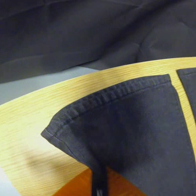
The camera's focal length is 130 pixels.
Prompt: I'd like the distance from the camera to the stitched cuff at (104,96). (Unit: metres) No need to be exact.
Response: approx. 0.14m

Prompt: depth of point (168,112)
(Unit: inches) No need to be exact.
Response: approx. 6in

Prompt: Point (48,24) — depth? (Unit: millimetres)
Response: approx. 424mm

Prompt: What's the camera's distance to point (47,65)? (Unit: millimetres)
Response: approx. 767mm

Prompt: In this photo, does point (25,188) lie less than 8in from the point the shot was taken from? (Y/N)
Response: Y

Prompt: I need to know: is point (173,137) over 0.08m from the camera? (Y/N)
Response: Y

